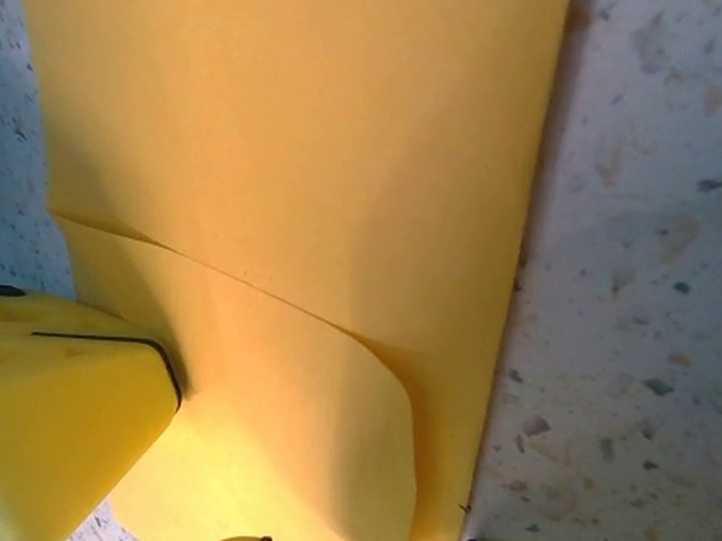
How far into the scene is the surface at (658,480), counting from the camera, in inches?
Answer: 3 inches.
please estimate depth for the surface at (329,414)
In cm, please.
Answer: 10 centimeters.
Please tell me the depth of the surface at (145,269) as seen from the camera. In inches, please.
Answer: 5 inches.
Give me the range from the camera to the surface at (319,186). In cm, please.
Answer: 9 centimeters.
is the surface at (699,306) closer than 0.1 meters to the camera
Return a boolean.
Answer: True
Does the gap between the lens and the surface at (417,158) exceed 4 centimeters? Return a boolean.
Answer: True
